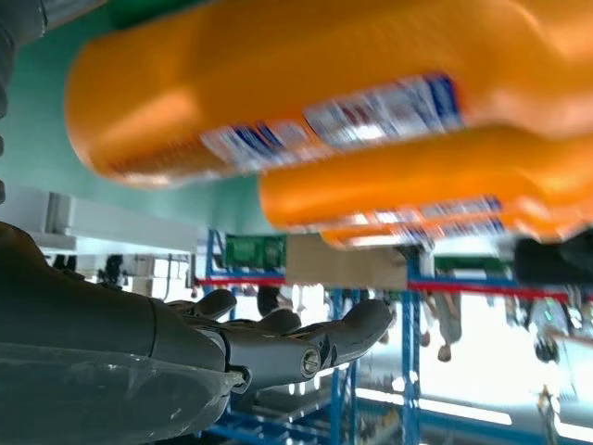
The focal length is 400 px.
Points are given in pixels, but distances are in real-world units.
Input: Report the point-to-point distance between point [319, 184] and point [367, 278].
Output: 56.5 cm
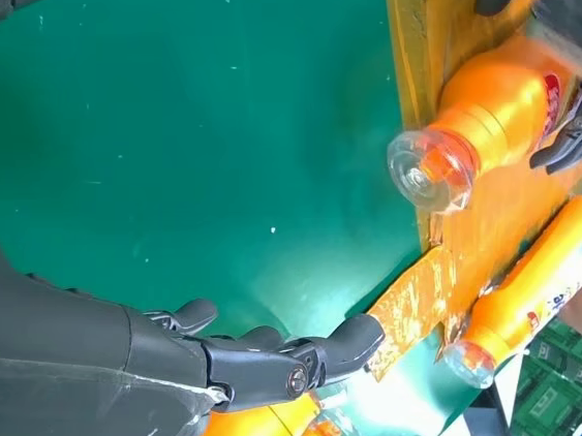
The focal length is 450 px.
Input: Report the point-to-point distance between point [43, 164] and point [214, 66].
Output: 9.2 cm
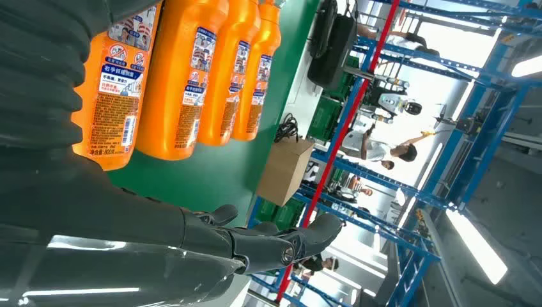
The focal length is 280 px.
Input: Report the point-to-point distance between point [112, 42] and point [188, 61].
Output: 10.8 cm
